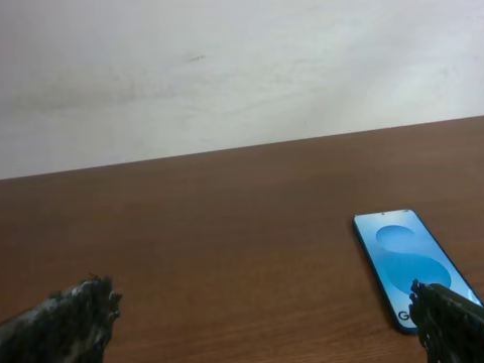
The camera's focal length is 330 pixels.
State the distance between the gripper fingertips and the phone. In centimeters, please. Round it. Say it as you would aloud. twenty-eight centimetres
